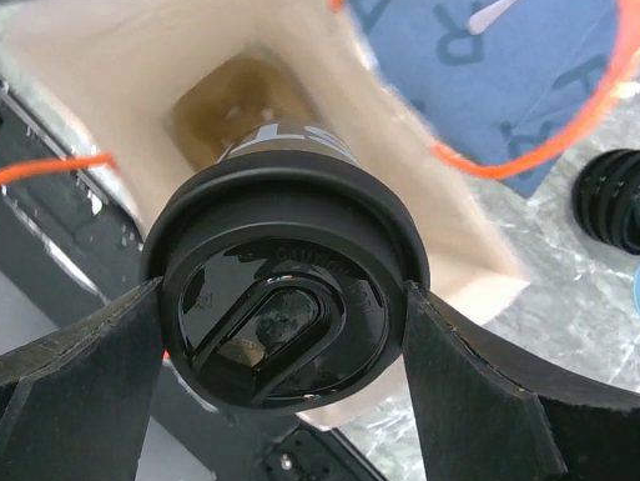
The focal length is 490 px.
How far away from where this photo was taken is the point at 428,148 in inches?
8.88

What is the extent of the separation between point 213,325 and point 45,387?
0.216 feet

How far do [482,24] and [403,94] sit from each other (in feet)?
0.317

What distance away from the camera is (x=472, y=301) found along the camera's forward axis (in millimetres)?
233

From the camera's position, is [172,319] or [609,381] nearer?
[172,319]

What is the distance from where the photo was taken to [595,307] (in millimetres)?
500

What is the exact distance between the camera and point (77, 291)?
46.5cm

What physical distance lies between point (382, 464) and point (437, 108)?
14.17 inches

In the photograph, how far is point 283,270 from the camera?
134 millimetres

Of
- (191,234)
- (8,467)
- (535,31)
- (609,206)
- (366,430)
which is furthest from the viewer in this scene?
(366,430)

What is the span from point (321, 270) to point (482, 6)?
41.8 centimetres

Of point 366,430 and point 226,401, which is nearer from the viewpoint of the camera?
point 226,401

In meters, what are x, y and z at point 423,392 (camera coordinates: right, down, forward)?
(0.026, 0.038, 0.123)

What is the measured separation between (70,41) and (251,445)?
408mm

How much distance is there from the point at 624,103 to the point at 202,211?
1.597 ft

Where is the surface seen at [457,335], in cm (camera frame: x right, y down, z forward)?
(2.8, 1.9, 10.2)

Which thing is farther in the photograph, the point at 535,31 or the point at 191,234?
the point at 535,31

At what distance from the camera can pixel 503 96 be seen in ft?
1.524

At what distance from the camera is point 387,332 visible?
144 millimetres

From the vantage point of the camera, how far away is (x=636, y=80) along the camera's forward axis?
47.3cm

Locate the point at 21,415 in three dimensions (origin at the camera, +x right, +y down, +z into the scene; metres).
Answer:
(-0.044, 0.026, 0.071)

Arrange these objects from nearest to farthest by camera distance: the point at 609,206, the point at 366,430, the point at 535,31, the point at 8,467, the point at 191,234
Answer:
the point at 8,467
the point at 191,234
the point at 609,206
the point at 535,31
the point at 366,430

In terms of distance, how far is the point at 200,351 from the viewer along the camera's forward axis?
0.470 ft
